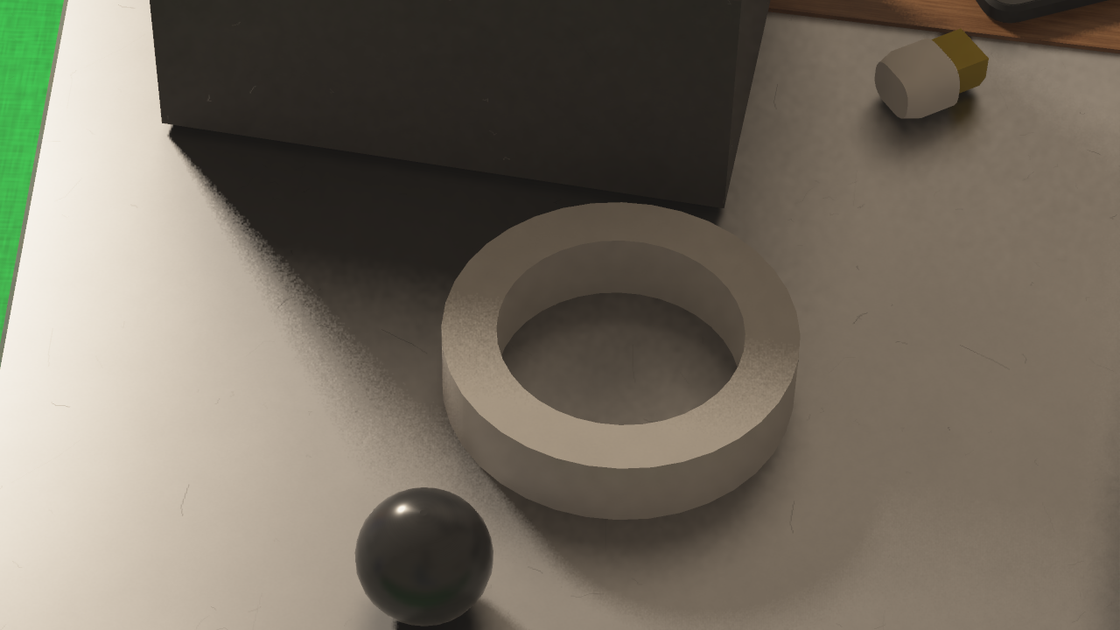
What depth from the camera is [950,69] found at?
1.06 metres

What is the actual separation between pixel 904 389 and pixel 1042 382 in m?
0.04

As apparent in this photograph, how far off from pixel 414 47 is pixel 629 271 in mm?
99

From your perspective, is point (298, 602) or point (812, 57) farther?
point (812, 57)

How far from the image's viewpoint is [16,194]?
1.96 meters

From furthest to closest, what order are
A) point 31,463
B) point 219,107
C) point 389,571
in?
point 219,107
point 31,463
point 389,571

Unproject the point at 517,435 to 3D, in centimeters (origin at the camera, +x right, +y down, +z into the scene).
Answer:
(-1.3, 3.6, 93.7)

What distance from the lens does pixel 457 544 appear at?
89.5cm

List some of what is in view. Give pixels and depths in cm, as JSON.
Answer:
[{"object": "plug", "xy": [929, 74], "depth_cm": 105.4}]

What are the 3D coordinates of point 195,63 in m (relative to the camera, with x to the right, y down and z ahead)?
(-0.119, -0.082, 1.031)

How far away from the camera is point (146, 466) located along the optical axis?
0.96m

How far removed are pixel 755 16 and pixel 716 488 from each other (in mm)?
175

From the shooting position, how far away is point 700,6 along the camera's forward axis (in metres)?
0.97

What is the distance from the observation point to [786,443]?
969mm

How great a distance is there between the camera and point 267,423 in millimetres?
970

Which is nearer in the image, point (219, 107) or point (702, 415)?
point (702, 415)

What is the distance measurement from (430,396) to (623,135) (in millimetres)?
110

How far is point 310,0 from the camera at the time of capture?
1.00 meters
